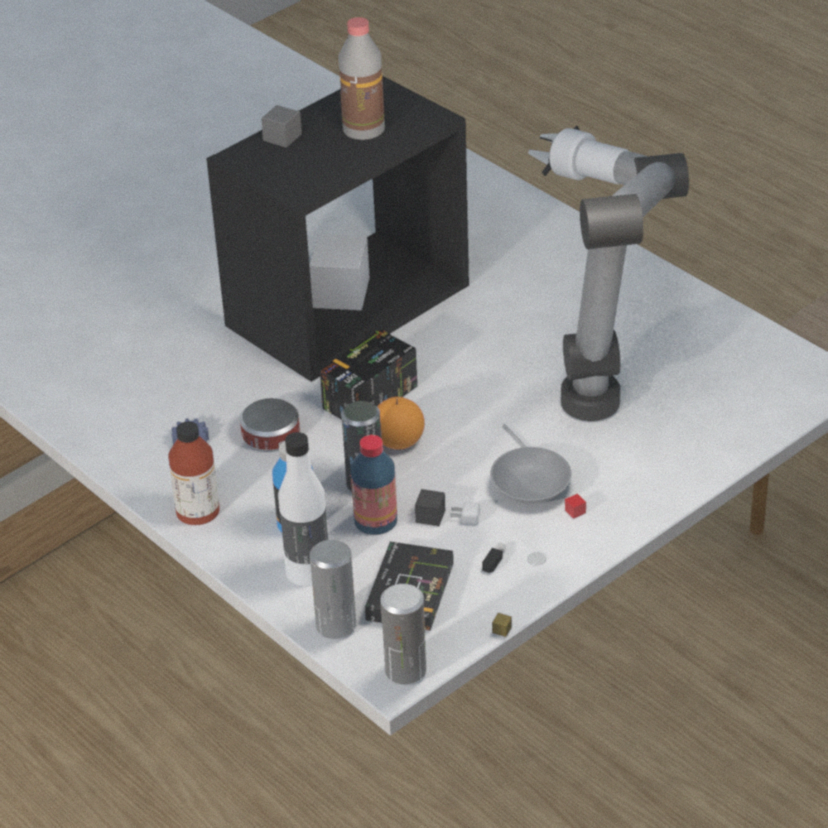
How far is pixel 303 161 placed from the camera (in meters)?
3.160

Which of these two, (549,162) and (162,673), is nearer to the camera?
(549,162)

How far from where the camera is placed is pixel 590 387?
3.145 meters

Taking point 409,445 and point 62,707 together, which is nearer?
point 409,445

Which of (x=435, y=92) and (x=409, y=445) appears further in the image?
(x=435, y=92)

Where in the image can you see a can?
[268,423]

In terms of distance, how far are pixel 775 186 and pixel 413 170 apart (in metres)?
1.993

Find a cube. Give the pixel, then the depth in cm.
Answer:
(502, 624), 282.7 cm

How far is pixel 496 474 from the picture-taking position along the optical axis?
120.28 inches

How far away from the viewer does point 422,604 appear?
8.883 feet

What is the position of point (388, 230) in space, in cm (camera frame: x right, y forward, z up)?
(-4.0, 349.6, 29.2)

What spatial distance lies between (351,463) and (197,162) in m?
0.953

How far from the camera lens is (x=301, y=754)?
3.851 m

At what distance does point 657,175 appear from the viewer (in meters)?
3.152

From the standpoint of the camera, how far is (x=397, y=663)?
2750mm

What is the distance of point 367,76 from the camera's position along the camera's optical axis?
3.135 metres

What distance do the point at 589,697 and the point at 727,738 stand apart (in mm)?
258

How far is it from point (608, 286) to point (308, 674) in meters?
1.313

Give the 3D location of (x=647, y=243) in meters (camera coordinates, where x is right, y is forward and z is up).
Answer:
(0.532, 5.005, 0.390)
